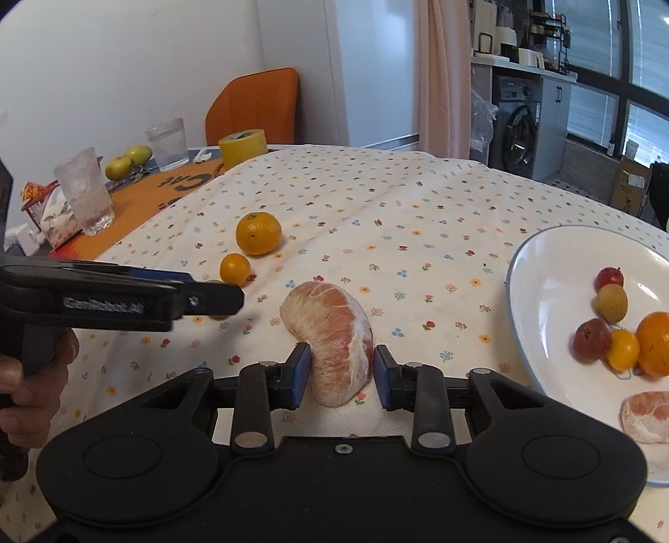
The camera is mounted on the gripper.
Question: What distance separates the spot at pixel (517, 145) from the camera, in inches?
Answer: About 58 inches

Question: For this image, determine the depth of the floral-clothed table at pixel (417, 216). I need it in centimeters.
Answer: About 29 centimeters

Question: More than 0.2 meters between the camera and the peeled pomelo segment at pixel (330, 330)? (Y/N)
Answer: N

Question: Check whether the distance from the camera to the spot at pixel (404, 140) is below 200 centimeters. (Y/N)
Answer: Y

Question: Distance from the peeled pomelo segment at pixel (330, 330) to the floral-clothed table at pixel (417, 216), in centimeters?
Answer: About 19 centimeters

